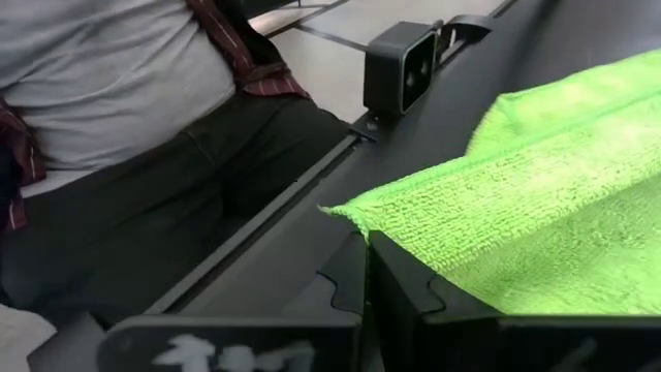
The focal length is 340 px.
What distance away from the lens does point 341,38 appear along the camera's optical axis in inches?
79.91

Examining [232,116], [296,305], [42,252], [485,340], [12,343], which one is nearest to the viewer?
[485,340]

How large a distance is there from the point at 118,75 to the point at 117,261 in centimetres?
24.3

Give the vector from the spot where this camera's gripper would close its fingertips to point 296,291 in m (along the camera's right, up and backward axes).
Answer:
(-0.026, -0.027, -0.036)

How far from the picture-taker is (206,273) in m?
0.155

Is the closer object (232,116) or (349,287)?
(349,287)

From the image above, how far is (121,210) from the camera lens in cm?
45.3

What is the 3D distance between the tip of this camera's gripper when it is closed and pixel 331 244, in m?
0.054

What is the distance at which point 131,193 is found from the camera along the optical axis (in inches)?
18.29

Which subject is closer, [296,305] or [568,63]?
[296,305]

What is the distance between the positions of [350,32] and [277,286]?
216.9 centimetres

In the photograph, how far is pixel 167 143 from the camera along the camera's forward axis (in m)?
0.505

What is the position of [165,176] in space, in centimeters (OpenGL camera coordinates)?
(-24.2, 1.7, -48.5)

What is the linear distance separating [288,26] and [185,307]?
2.389m

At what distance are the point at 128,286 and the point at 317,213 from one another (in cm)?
36.3

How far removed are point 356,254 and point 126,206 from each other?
0.470 m

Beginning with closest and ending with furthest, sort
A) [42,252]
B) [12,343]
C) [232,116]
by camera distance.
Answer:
[42,252], [232,116], [12,343]

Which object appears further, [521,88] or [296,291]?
[521,88]

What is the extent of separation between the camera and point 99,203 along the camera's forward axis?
45.4cm

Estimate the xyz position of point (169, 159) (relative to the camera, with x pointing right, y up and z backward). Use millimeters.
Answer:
(-242, 42, -496)

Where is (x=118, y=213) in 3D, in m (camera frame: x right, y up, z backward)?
(-0.291, -0.035, -0.451)

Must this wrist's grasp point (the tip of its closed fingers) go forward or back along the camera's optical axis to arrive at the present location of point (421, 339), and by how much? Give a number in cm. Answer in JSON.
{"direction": "back", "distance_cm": 5.2}

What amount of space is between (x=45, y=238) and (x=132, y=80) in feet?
0.794

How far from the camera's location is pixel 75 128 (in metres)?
0.444

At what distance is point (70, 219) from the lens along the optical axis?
446 mm

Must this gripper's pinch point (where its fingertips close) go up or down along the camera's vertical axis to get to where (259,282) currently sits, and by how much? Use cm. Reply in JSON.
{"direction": "down", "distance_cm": 2.4}

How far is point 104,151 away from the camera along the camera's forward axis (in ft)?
1.534
